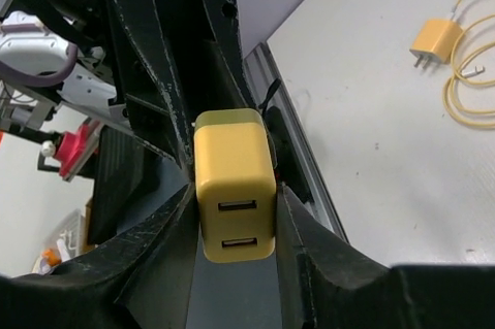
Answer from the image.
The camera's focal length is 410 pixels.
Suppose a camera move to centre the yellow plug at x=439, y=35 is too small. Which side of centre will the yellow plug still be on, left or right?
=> Right
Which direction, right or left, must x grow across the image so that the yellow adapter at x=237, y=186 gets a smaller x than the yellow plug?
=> Right
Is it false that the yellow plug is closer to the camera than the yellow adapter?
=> Yes
